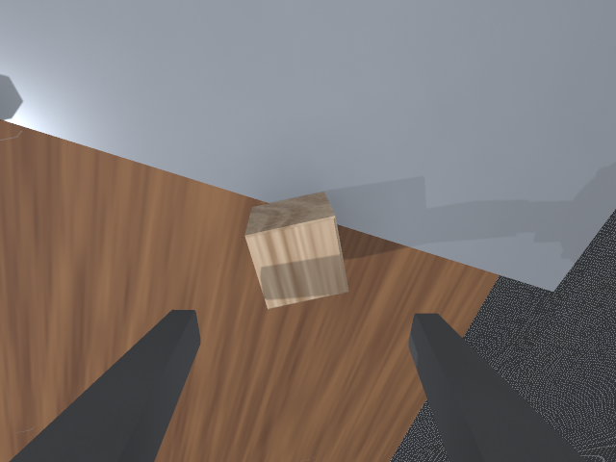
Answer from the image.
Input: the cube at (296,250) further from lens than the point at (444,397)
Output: yes
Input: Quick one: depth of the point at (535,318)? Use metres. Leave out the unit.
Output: 1.11
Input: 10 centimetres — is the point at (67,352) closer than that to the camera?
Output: no
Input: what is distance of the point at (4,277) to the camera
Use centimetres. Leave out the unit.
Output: 16
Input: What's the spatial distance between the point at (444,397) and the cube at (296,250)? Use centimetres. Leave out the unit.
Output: 7
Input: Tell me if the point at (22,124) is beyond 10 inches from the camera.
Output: no
